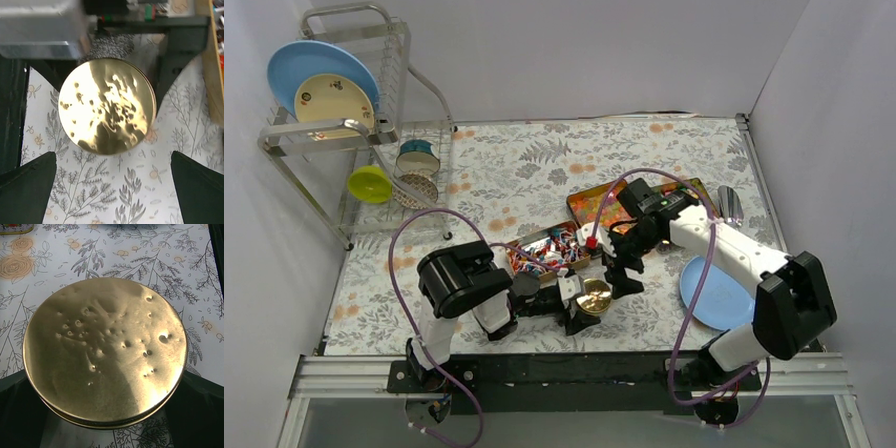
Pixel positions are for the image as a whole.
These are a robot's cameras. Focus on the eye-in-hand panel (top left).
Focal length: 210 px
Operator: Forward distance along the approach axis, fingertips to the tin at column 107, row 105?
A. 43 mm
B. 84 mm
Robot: A
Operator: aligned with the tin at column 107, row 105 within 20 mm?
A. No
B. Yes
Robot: B
